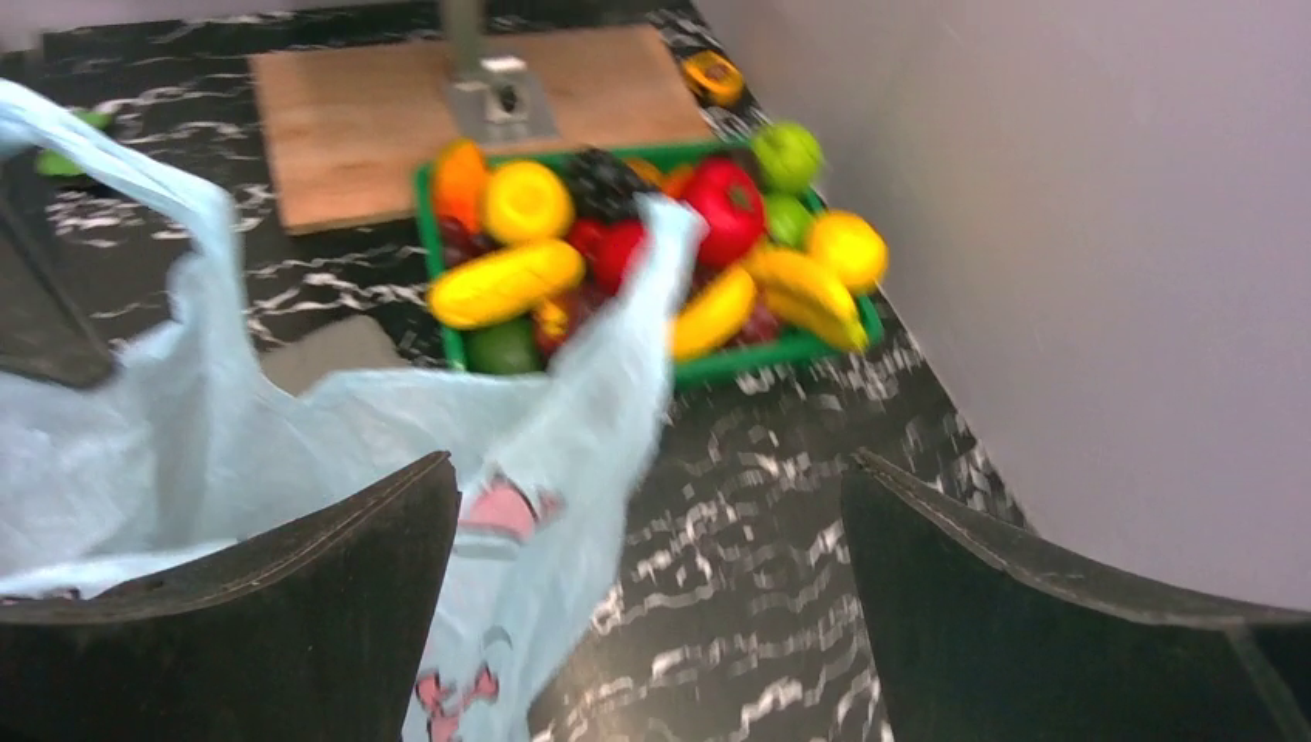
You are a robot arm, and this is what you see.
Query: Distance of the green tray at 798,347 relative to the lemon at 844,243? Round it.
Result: 10 cm
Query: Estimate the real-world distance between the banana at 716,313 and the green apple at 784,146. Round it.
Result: 19 cm
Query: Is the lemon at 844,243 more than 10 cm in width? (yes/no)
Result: No
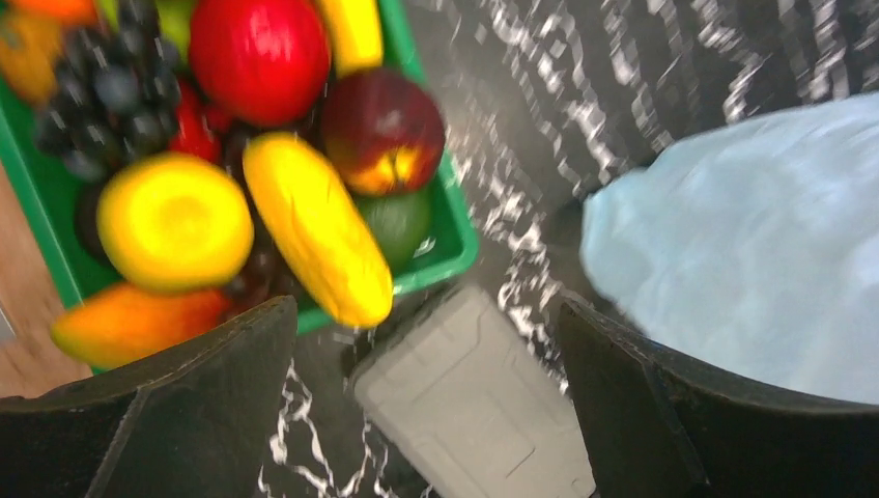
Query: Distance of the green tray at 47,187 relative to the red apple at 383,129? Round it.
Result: 20 cm
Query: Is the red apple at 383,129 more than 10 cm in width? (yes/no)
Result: No
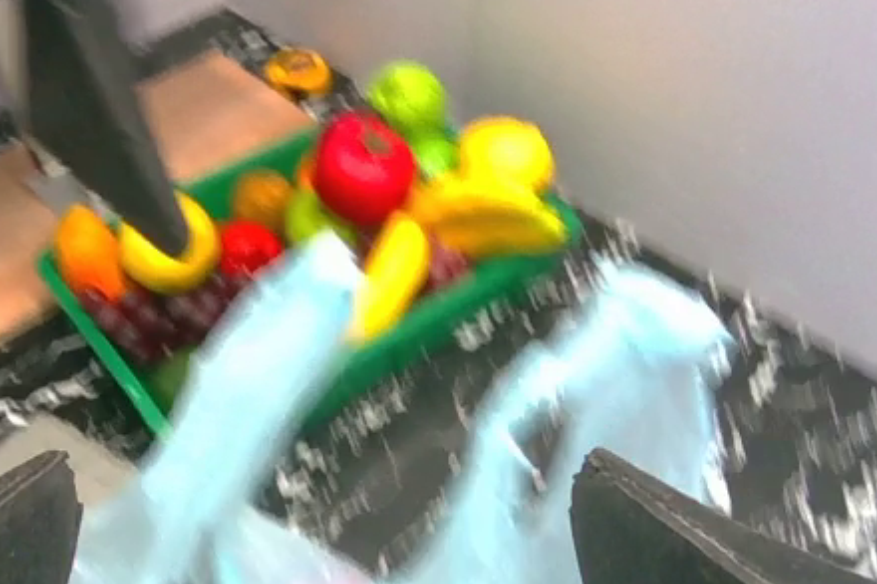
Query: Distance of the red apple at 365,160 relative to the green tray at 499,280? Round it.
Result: 13 cm
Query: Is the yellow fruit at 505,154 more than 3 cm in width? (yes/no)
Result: Yes
